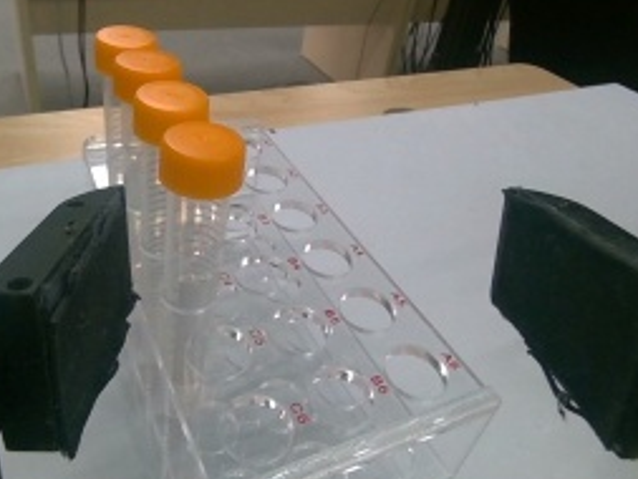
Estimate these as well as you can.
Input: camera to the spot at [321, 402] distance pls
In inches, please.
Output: Roughly 5.6 in from the viewpoint.
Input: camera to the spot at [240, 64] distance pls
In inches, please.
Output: Roughly 85.5 in from the viewpoint.
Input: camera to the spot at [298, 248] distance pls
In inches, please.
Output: Roughly 7.4 in from the viewpoint.
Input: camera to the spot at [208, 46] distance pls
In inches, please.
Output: Roughly 89.4 in from the viewpoint.
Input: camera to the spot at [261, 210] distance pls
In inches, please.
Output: Roughly 7.9 in from the viewpoint.
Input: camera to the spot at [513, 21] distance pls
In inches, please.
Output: Roughly 57.0 in from the viewpoint.
